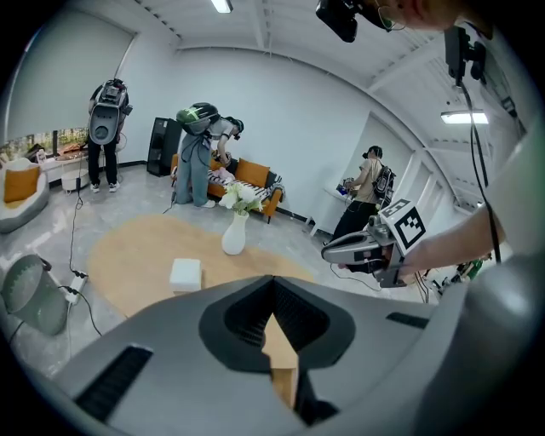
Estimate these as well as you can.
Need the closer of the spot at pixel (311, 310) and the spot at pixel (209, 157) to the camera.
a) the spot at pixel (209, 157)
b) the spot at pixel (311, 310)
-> b
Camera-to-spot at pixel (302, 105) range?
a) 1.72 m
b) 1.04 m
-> a
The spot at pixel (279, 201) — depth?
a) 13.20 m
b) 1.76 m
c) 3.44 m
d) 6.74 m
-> b
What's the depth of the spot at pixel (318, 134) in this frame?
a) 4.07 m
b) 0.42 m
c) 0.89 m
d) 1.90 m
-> d
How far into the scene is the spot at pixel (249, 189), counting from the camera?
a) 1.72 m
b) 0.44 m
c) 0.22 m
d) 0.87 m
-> b
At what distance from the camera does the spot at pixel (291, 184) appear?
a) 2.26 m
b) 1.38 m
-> a
